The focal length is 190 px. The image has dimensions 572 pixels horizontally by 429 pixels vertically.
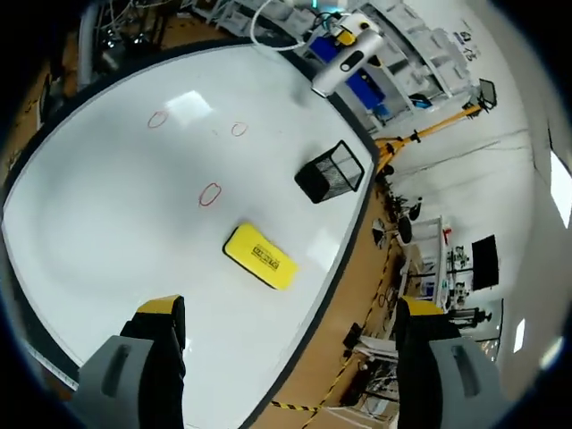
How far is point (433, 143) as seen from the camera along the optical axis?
1.677 meters

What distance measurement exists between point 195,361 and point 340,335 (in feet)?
5.153

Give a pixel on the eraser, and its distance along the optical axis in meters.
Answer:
(259, 257), 0.251 meters

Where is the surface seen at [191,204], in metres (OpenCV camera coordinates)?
(-0.137, -0.020, 0.235)

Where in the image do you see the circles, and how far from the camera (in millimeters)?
(211, 196), 256 millimeters

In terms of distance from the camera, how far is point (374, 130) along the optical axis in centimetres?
189.6

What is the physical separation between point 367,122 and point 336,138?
187.5 centimetres

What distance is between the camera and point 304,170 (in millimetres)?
347

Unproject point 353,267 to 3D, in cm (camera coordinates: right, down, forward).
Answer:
(58.2, 45.4, 164.4)

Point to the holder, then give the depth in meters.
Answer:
(331, 171), 0.298 meters

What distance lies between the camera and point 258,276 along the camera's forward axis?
0.246 m

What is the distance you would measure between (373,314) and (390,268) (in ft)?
2.175

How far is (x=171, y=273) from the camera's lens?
0.651 ft

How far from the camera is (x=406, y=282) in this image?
2.194 meters

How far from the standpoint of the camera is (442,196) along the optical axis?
2043 millimetres

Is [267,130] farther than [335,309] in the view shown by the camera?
No

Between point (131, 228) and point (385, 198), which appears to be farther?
point (385, 198)

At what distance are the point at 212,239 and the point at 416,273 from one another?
3373 mm

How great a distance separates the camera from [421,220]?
2519 mm

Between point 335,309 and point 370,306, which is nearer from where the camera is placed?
point 335,309
